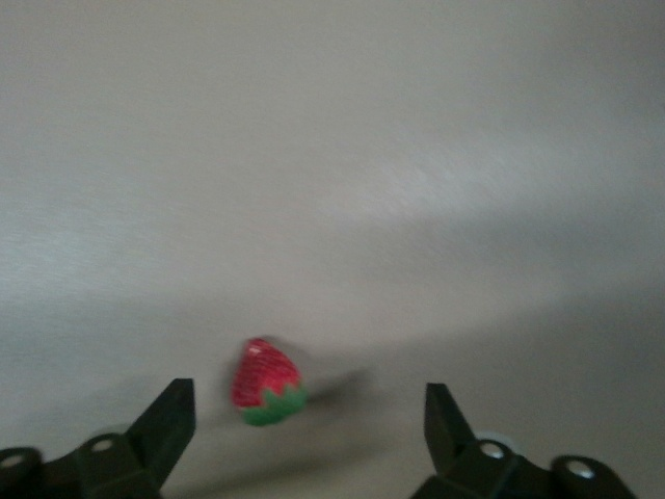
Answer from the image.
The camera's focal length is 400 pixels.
Prompt: Give me the direct distance from the point at <375, 20> to the point at <229, 171>.
Options: 57.7 centimeters | 10.0 centimeters | 18.0 centimeters | 32.2 centimeters
Response: 10.0 centimeters

Prompt: What distance separates the point at <411, 27> from the point at <344, 319>?
Options: 8.8 centimeters | 3.3 centimeters | 14.4 centimeters | 5.4 centimeters
Response: 14.4 centimeters

Prompt: The point at <344, 319>: less than 30 centimeters from camera?
Options: Yes | No
Response: Yes

Prompt: How far away does the point at <27, 161> sit from the point where this was shot?
Options: 17.5 centimeters | 9.2 centimeters
Response: 17.5 centimeters

Prompt: Estimate how far from the lens the point at <375, 20> is.
Options: 34.6 centimeters | 19.1 centimeters
Response: 19.1 centimeters

Prompt: I want to know how far the point at <400, 202> is from the camera.
Options: 5.1 centimeters | 12.4 centimeters | 19.3 centimeters | 8.0 centimeters
Response: 19.3 centimeters

Prompt: How far from the camera would you say the point at <410, 154> is?
Options: 19.4 centimeters | 9.9 centimeters
Response: 19.4 centimeters

